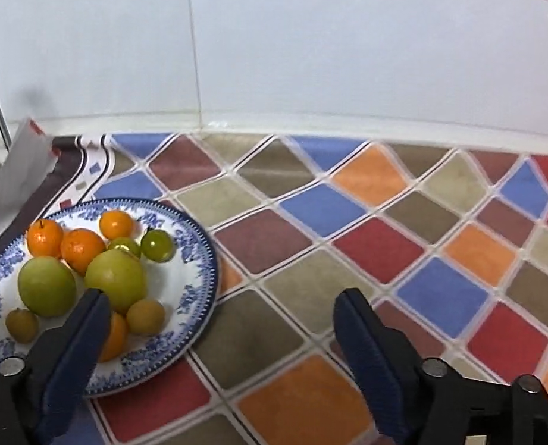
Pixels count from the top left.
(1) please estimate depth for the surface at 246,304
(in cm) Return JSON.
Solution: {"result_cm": 28.1}
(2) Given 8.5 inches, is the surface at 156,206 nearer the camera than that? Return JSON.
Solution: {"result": false}
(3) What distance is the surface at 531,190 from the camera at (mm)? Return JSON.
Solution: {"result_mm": 393}
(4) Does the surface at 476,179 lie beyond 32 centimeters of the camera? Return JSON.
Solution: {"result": true}
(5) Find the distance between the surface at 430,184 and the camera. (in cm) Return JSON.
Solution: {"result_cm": 40.4}
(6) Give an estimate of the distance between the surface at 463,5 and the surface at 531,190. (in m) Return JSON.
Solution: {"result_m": 0.243}
